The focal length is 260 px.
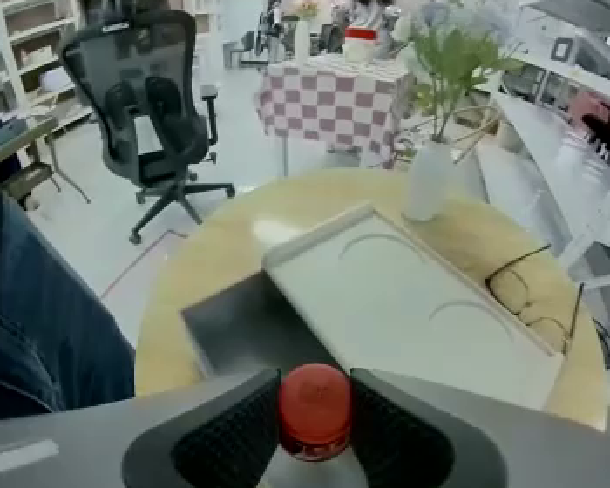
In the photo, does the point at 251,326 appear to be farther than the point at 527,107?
No

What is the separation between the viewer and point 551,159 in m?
0.935

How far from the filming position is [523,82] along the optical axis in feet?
11.519

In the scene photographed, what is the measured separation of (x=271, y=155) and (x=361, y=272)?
6.576ft

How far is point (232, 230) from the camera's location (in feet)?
1.229

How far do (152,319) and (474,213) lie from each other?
50.5cm

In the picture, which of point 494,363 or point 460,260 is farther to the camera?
point 460,260

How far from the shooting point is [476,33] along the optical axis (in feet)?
0.689

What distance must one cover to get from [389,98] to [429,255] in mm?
997

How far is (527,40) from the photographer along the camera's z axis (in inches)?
117.73

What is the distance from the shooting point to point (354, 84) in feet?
3.344

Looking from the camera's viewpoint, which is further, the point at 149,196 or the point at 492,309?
the point at 149,196

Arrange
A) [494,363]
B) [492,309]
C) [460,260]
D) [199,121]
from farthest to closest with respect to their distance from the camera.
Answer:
[199,121] > [460,260] > [492,309] > [494,363]

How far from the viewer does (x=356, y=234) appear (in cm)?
26.1

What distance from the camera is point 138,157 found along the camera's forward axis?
99.2cm

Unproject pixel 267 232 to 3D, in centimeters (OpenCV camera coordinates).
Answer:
(-5.3, -1.6, 37.3)

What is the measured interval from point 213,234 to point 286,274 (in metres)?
0.185

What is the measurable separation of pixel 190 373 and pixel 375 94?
3.806 feet

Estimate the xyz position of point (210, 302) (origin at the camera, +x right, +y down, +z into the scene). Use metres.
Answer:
(-0.083, 0.051, 0.221)

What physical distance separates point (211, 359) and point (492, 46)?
16.51 inches

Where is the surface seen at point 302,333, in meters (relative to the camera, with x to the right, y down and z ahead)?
(-0.002, 0.071, 0.204)

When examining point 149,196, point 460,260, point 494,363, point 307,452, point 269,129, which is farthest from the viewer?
point 149,196

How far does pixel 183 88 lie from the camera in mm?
940
